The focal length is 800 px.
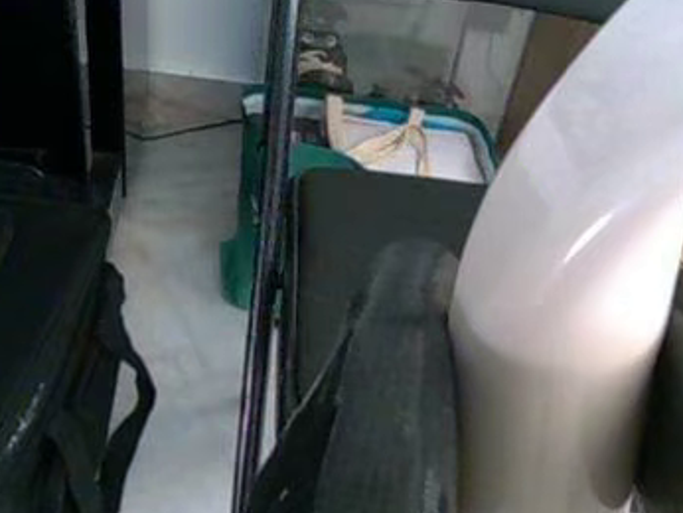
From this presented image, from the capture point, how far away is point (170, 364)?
1055mm

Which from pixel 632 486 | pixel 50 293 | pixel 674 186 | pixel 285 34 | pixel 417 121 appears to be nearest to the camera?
pixel 674 186

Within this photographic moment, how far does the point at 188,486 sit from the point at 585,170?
914mm

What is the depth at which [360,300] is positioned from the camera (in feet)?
0.27

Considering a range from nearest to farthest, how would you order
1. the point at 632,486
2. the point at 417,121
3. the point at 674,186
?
1. the point at 674,186
2. the point at 632,486
3. the point at 417,121

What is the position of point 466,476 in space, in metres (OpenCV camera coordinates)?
(0.013, 0.023, 0.080)

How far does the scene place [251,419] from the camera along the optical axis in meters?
0.67

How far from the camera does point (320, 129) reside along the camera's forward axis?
3.778ft

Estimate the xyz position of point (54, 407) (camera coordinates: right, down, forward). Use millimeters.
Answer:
(-250, 134, 731)

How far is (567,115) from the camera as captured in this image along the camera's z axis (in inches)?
2.55

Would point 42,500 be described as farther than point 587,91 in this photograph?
Yes

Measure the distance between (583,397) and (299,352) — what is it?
1.631ft

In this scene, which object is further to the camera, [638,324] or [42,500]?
[42,500]

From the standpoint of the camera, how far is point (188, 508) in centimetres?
89.5

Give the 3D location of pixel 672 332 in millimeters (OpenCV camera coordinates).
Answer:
(32, 7, 73)

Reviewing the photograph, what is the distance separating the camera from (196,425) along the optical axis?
3.222 feet

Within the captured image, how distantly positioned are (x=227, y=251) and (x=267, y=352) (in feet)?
1.77

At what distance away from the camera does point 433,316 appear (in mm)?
76

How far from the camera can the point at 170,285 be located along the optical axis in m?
1.17

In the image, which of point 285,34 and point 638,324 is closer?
point 638,324

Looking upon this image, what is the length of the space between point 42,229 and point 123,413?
227 millimetres

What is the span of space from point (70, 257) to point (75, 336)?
0.349 ft

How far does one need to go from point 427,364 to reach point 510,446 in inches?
0.51
